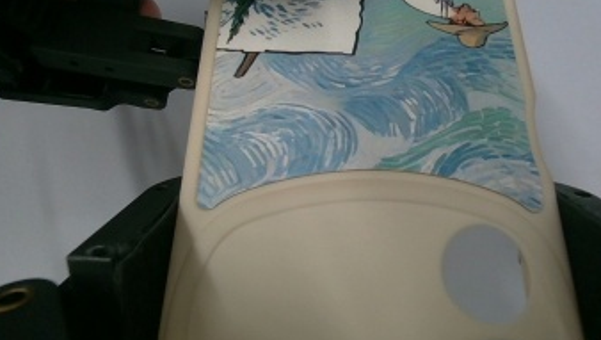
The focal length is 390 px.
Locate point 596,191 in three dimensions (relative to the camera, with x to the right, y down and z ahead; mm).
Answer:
(134, 10, 166)

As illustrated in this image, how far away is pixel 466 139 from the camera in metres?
0.070

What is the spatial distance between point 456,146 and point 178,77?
0.075 meters

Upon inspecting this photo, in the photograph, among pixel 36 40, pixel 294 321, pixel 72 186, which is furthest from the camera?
pixel 72 186

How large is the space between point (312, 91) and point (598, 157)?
167 mm

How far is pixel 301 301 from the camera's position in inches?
2.51

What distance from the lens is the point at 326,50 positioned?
0.080m

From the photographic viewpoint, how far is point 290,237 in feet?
0.220

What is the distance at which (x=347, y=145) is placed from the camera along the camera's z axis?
2.83 inches

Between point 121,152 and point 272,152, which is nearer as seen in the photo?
point 272,152

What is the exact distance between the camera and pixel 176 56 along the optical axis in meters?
0.111

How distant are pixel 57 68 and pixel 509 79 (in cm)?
13.1

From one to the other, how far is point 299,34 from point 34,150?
0.641ft

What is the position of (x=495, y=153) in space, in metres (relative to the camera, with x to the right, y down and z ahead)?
(0.036, -0.003, 0.069)

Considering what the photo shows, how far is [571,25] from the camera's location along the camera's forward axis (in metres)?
0.195

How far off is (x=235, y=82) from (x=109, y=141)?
0.519 ft

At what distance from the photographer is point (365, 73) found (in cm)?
7.7

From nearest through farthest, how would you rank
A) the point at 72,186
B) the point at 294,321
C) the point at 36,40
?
the point at 294,321 → the point at 36,40 → the point at 72,186

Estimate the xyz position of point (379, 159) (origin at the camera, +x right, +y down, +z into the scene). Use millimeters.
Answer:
(15, -2, 70)

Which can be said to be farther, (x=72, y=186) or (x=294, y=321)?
(x=72, y=186)

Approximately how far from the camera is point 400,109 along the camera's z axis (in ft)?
0.242

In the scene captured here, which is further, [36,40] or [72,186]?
[72,186]

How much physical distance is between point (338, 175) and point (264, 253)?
19mm
